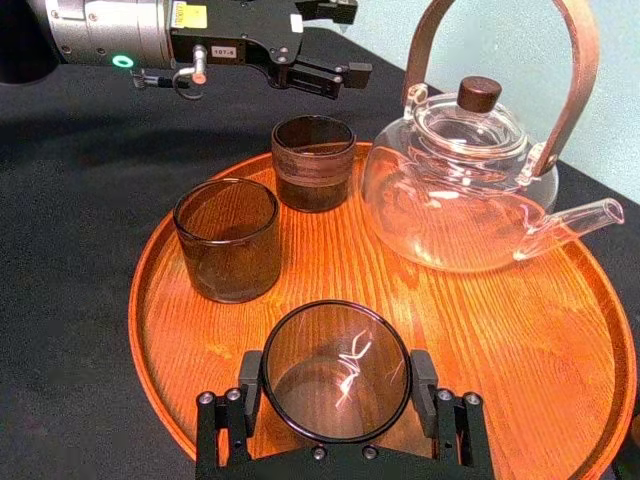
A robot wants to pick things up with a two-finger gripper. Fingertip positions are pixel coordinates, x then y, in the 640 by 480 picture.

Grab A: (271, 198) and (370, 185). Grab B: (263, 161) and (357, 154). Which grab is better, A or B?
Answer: B

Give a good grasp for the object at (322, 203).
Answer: [[263, 164], [364, 165]]

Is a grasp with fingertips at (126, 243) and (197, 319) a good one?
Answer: No

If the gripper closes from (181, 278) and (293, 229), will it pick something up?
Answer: Yes

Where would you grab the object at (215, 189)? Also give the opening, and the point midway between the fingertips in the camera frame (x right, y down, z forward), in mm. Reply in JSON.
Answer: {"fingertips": [[165, 251], [295, 229]], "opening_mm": 90, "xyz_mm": [-62, -4, 273]}

